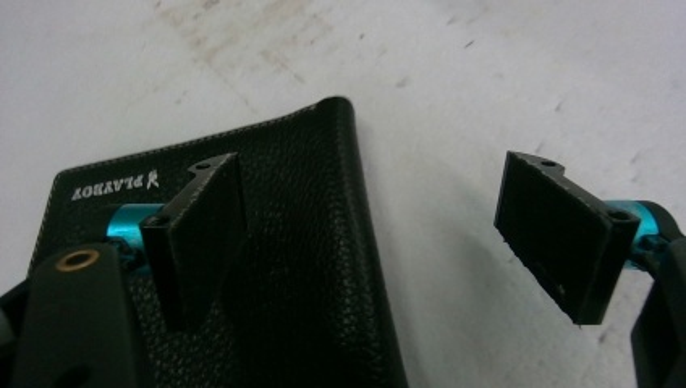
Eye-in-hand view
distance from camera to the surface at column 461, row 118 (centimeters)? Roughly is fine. 13 centimeters, roughly.
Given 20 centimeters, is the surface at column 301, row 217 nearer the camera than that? Yes.
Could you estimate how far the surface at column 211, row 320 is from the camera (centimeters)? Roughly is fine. 10 centimeters, roughly.
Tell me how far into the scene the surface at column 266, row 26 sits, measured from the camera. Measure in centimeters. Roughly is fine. Roughly 16 centimeters.
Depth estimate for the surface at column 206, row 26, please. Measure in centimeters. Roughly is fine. About 17 centimeters.
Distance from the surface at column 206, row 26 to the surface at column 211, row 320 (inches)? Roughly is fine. Roughly 5 inches in a straight line.
